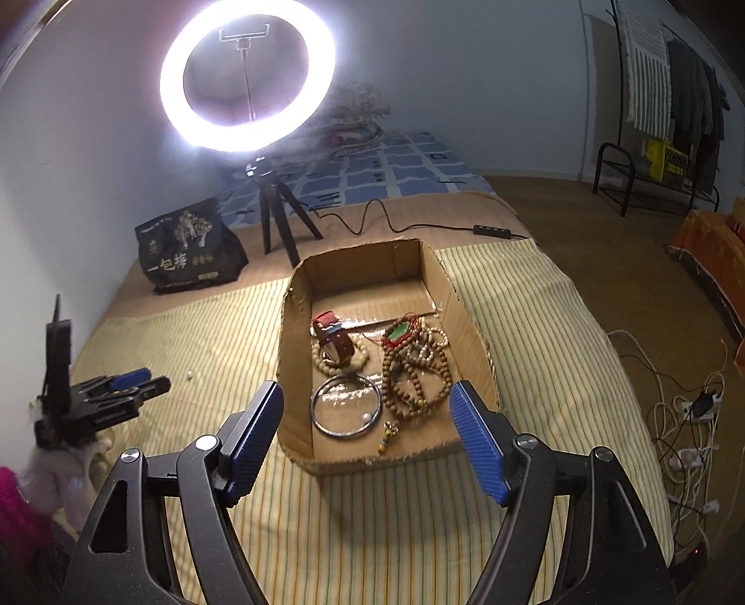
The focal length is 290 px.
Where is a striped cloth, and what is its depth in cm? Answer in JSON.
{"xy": [409, 532], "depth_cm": 17.6}
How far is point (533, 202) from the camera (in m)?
1.25
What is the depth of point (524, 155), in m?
1.43
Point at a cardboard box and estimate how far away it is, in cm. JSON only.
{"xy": [371, 284], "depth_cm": 39.4}
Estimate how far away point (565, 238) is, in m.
0.99
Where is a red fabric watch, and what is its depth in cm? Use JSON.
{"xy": [335, 341], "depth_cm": 27.0}
